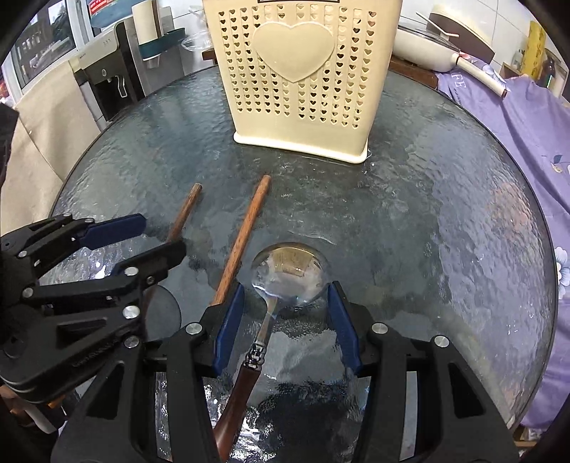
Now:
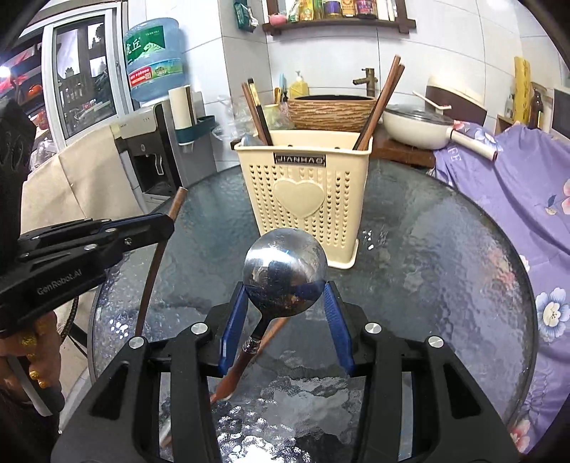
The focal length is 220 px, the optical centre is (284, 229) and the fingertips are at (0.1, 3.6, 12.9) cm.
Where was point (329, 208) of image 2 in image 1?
[339, 65]
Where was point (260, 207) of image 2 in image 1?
[232, 73]
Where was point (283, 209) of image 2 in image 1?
[266, 71]
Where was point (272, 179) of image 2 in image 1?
[252, 26]
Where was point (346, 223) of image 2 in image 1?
[363, 91]
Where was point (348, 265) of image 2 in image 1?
[359, 158]
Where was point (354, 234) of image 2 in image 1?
[372, 112]
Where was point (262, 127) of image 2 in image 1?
out of view
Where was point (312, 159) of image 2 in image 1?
out of view
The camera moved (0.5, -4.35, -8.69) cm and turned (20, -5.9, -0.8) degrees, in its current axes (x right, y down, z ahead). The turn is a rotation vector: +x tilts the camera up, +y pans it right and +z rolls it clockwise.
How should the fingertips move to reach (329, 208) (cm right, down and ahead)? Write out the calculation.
Same point in image 1: (339, 65)
Lens distortion: too large to triangulate
Depth by eye ≈ 23.1 cm
Right of the camera = (x - centre x) × depth / focal length = (329 - 284) × 23.1 / 220 = 4.7 cm
Down from the camera = (y - centre y) × depth / focal length = (208 - 229) × 23.1 / 220 = -2.2 cm
From the fingertips = (right, down, depth) - fingertips = (4.7, -2.2, 23.1) - (0.1, 3.6, 12.9) = (4.6, -5.8, 10.2) cm
Between the fingers? no
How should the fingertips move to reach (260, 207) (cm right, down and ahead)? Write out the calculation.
Same point in image 1: (232, 73)
Lens distortion: too large to triangulate
Depth by eye ≈ 26.8 cm
Right of the camera = (x - centre x) × depth / focal length = (260 - 284) × 26.8 / 220 = -2.9 cm
Down from the camera = (y - centre y) × depth / focal length = (207 - 229) × 26.8 / 220 = -2.7 cm
From the fingertips = (right, down, depth) - fingertips = (-2.9, -2.7, 26.8) - (0.1, 3.6, 12.9) = (-3.0, -6.3, 13.9) cm
Between the fingers? no
